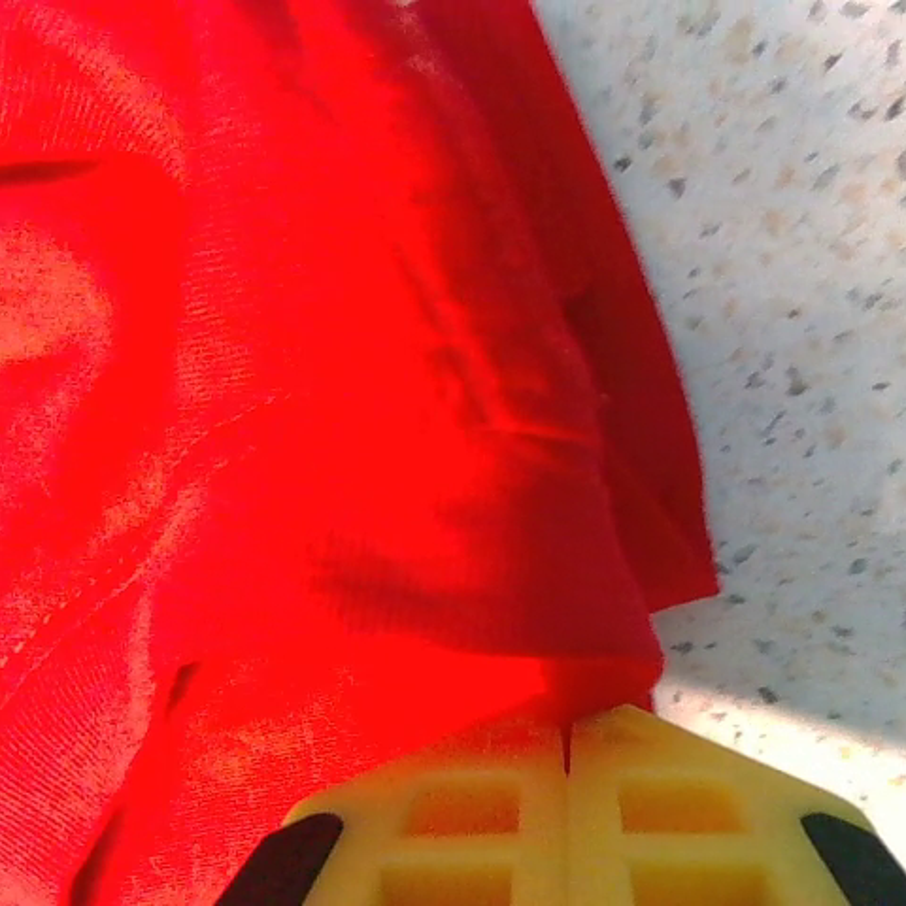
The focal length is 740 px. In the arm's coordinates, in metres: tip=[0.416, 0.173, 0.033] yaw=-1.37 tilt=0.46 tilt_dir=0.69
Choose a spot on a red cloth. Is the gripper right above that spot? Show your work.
Red cloth: pixel (325, 489)
Where the gripper would land: (597, 681)
Gap right in the picture ≈ -0.036 m
Gap up in the picture ≈ 0.030 m
Picture right, in the arm's axes = (cos(yaw), sin(yaw)) = (cos(-1.37), sin(-1.37)) = (0.199, -0.980)
Picture up, in the arm's axes = (-sin(yaw), cos(yaw)) = (0.980, 0.199)
Move = gap right × picture right + gap up × picture up = -0.036 × (0.199, -0.980) + 0.030 × (0.980, 0.199) = (0.022, 0.041) m
Goal = tip + move = (0.416, 0.173) + (0.022, 0.041) = (0.438, 0.214) m
Distance to move = √(0.022² + 0.041²) = 0.047 m
Lined up (within 0.02 m)? 0.047 ≥ 0.02, so no
